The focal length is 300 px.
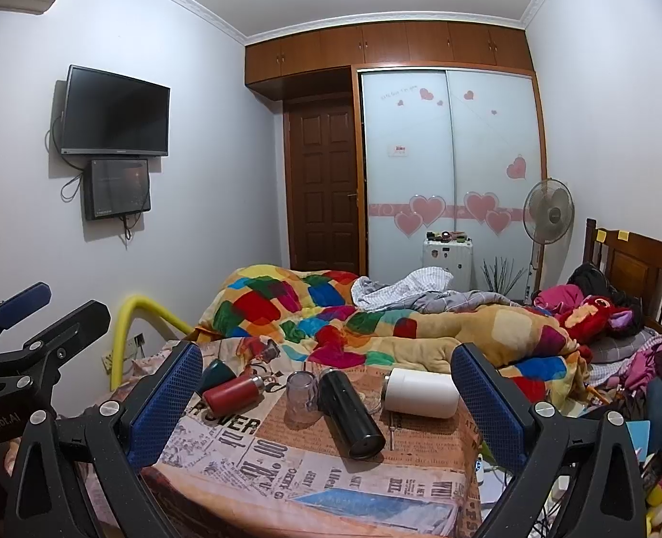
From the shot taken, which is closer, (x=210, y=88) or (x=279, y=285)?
(x=279, y=285)

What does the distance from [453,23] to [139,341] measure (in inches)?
128.64

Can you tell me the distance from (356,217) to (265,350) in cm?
236.5

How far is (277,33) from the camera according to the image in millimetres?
2052

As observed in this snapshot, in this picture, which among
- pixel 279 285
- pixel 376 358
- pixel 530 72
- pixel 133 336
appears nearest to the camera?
pixel 376 358

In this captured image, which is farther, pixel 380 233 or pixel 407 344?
pixel 380 233

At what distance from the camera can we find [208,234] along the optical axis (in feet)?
6.714

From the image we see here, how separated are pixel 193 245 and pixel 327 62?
1844mm

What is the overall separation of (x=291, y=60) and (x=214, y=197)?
141.1 cm

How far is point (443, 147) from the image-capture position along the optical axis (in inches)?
81.15

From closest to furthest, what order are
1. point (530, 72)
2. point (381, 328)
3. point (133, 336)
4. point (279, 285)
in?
point (381, 328) < point (279, 285) < point (133, 336) < point (530, 72)

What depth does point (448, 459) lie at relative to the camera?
38.6 centimetres

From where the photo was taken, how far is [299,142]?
297.4 cm

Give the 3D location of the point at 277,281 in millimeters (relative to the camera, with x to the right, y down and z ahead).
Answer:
(-227, 53, 1240)

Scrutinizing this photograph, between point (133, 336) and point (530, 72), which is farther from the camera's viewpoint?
point (530, 72)

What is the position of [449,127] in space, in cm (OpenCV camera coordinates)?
(93.1, -109.4, 200.2)

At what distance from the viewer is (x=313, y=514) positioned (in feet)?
1.030

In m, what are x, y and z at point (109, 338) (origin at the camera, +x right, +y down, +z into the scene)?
(-1.140, 0.365, 1.192)

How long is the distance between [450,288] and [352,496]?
3.701ft

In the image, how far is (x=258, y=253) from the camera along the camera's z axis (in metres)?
2.839

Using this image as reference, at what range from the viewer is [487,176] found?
2.010 meters

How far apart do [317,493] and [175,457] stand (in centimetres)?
26.2

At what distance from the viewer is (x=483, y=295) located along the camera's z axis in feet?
3.168
